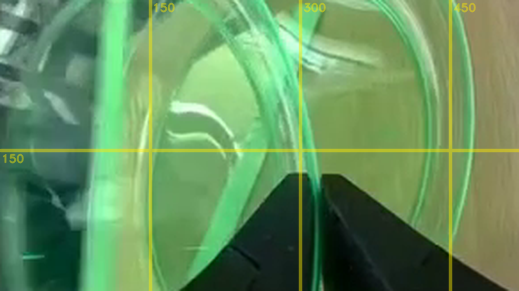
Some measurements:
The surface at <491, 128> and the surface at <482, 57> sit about 1.7 cm from each other.
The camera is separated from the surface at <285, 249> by 7.4 cm.
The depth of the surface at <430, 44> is 13.8 cm.
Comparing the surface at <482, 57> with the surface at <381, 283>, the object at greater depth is the surface at <482, 57>.
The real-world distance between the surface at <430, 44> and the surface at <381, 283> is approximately 8.5 cm.
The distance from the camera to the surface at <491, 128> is 12.6 cm.
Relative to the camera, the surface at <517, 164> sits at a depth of 12.0 cm.
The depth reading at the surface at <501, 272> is 11.8 cm.
